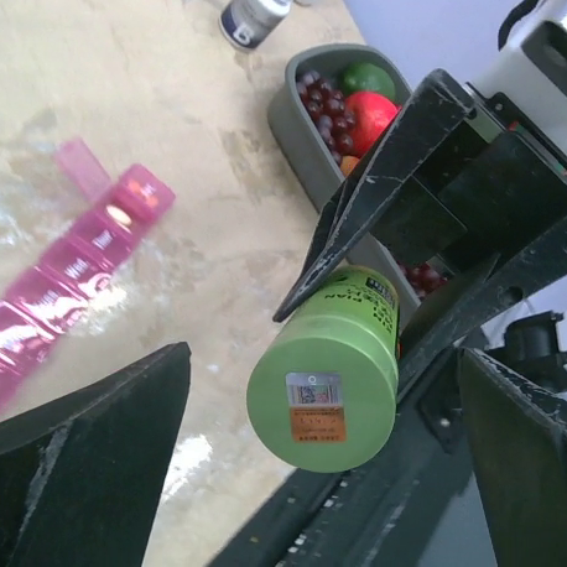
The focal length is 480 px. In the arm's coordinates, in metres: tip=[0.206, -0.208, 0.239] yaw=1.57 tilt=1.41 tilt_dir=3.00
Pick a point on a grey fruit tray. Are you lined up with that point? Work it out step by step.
Grey fruit tray: at (292, 123)
Going straight down, the gripper lands at: (320, 354)
Offset right in the picture ≈ 0.106 m, ignoring height (the point only appears left of the landing spot because of the viewpoint)
Offset up in the picture ≈ 0.323 m
Picture right, in the arm's axes = (cos(yaw), sin(yaw)) = (cos(1.57), sin(1.57)) = (0.001, 1.000)
Picture up, in the arm's axes = (-sin(yaw), cos(yaw)) = (-1.000, 0.001)
Move = offset right * picture right + offset up * picture up = 0.106 * (0.001, 1.000) + 0.323 * (-1.000, 0.001) = (-0.323, 0.106) m
New position = tip + move = (0.206, -0.208) + (-0.323, 0.106) = (-0.117, -0.102) m
Distance to move = sqrt((-0.323)^2 + 0.106^2) = 0.340 m
Lined up (within 0.02 m)? 0.340 >= 0.02, so no
